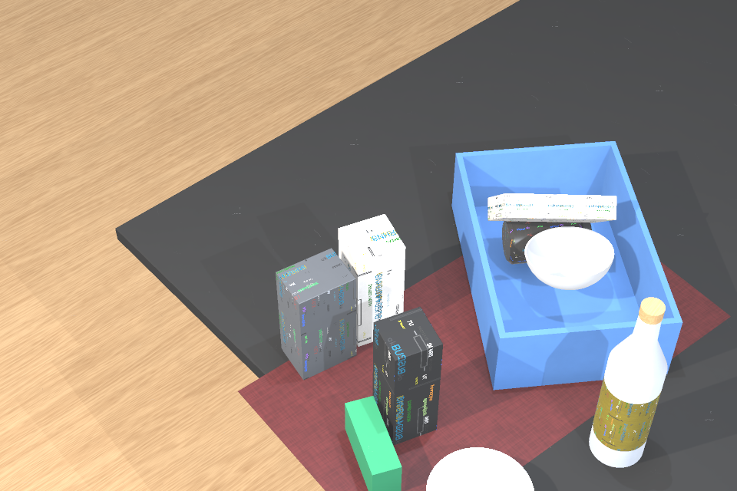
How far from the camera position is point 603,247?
1867 millimetres

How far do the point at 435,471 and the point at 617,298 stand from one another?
45.0 cm

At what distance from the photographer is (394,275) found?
175.5 cm

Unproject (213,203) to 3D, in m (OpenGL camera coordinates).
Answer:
(-0.259, 0.070, -2.046)

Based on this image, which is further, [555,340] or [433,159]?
[433,159]

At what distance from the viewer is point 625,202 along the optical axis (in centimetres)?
191.5

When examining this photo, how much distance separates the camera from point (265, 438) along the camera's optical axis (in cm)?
251.6

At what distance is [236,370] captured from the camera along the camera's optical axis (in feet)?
8.64

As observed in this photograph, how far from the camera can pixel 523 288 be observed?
1915mm

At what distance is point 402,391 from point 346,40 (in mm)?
1946

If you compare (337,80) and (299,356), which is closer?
(299,356)

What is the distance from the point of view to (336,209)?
2.04 metres

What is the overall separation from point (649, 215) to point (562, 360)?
1.301ft

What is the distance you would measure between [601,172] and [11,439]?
1.33m

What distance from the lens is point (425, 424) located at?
67.55 inches

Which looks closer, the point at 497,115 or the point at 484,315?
the point at 484,315

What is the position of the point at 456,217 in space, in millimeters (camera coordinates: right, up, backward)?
(144, 46, -2003)
